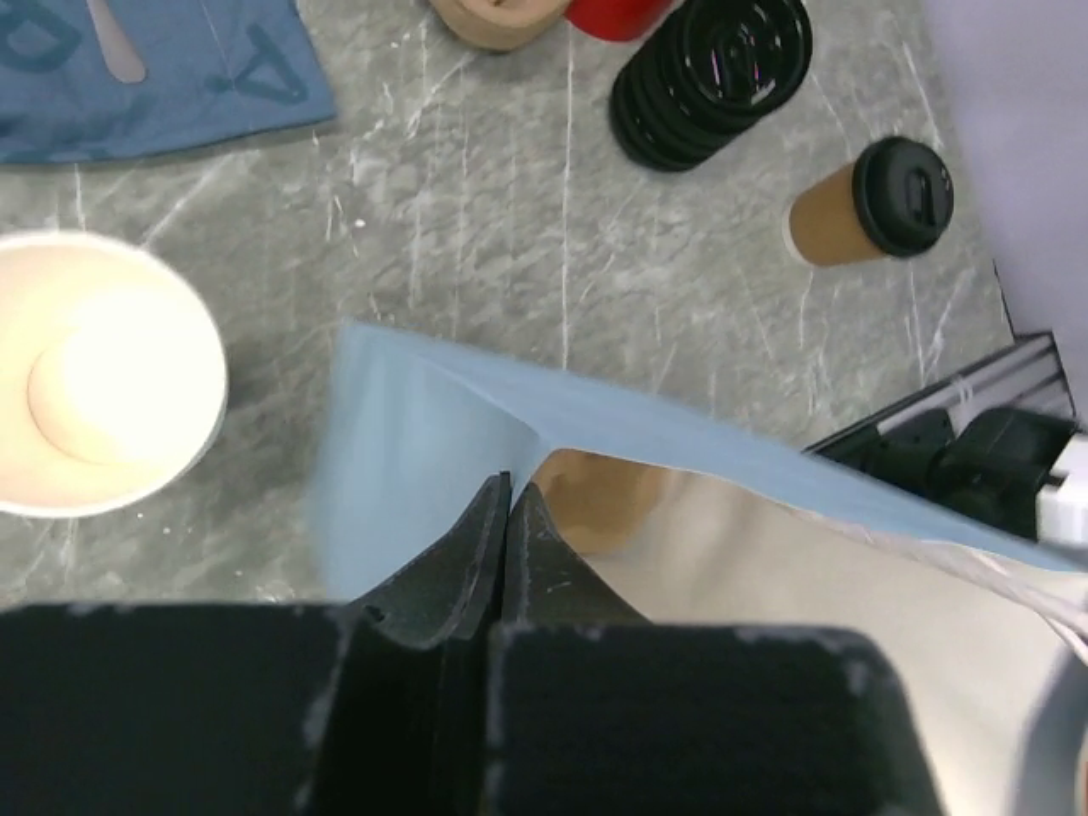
Do you know how wide the coffee at (886, 204) is? Answer: around 78 mm
How far would I have to move to get from the paper bag at (738, 527) to the coffee at (886, 204) in a straight line? Answer: around 267 mm
Depth reading at the coffee at (886, 204)? Answer: around 451 mm
